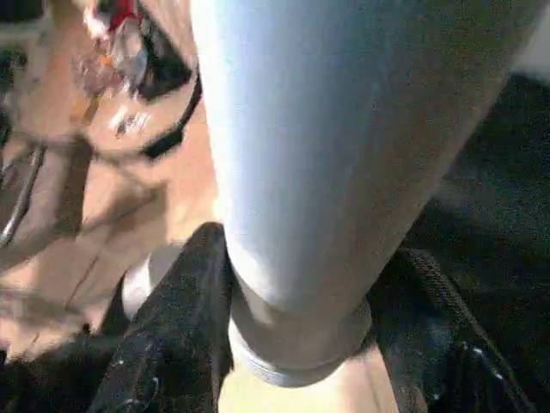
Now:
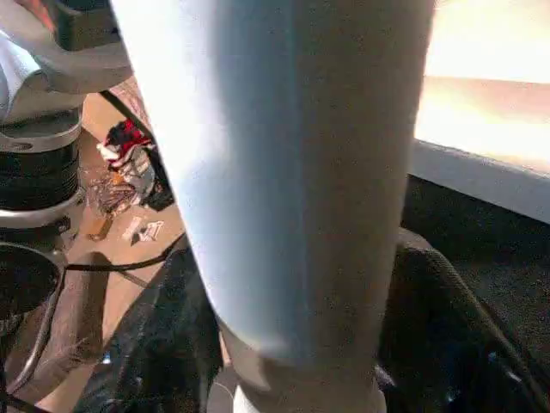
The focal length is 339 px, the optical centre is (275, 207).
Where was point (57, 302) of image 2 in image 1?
[36, 176]
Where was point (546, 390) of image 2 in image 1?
on the gripper
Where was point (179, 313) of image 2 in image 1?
on the gripper
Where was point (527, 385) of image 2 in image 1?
on the gripper
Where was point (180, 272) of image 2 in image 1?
on the gripper
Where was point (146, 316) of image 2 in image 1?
on the gripper
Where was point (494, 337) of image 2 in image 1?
on the gripper
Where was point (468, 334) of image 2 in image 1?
on the gripper
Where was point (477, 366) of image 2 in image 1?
on the gripper
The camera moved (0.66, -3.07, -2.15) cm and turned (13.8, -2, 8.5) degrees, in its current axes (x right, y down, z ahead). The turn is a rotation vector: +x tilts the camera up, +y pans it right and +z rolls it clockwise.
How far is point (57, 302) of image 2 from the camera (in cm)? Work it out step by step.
Match in image 1: (36, 176)
Lens distortion: small
With the camera's turn undone = (36, 176) rotated by (-13.8, 2, -8.5) degrees = (53, 293)
Shift in y = 293 - 302 = -9 px, too small to triangulate
Estimated depth ≈ 77.6 cm
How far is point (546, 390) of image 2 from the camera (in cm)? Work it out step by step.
Match in image 1: it moves with the camera, so can't triangulate
Estimated depth ≈ 5.4 cm
